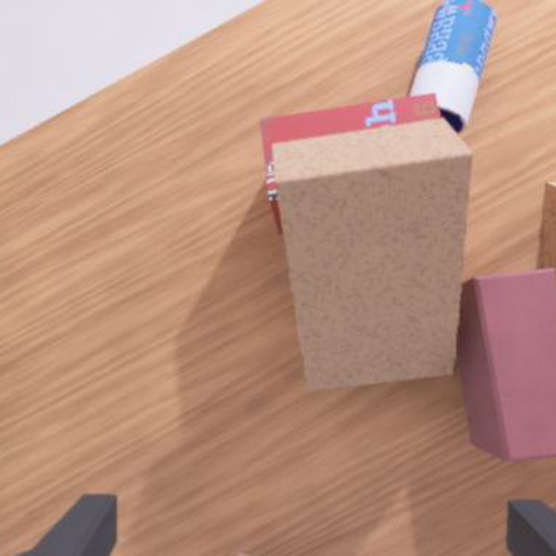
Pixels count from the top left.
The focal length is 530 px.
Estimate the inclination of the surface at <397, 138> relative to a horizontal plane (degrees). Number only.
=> 44
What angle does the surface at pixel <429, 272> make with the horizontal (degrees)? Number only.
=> 46
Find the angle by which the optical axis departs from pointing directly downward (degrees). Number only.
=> 10
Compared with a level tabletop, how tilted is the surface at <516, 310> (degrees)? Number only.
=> 0
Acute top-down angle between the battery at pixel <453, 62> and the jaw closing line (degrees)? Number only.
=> 73
